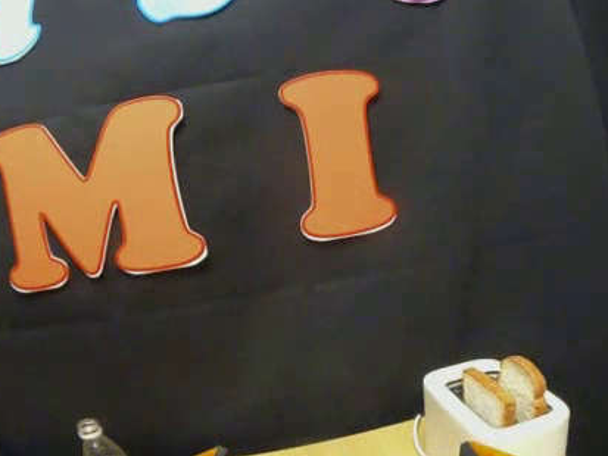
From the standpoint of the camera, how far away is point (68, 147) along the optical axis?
2.360 feet

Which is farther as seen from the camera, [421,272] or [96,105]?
[421,272]

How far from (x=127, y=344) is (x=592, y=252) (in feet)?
3.011

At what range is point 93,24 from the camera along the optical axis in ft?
2.317

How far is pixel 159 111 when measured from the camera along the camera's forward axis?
73.0 cm

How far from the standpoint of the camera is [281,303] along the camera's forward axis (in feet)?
2.569

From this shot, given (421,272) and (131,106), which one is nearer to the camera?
(131,106)

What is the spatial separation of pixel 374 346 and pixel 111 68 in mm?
718

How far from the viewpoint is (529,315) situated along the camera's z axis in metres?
0.837

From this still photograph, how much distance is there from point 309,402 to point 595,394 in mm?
652

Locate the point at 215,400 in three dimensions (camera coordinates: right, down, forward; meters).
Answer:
(-0.162, 0.349, 0.785)

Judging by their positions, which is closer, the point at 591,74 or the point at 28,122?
the point at 28,122

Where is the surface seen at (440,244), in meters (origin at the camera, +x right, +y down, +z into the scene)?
(0.241, 0.033, 0.809)

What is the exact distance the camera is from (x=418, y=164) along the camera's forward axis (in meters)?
0.792

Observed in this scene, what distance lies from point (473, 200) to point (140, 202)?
1.886 ft

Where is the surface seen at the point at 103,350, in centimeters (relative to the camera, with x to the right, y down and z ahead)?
(-35.7, 24.2, 75.7)

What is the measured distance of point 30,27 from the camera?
692mm

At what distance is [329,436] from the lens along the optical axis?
2.668 feet

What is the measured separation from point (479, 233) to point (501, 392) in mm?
416

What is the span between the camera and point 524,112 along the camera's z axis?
0.807 m

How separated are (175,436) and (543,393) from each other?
65.3 centimetres
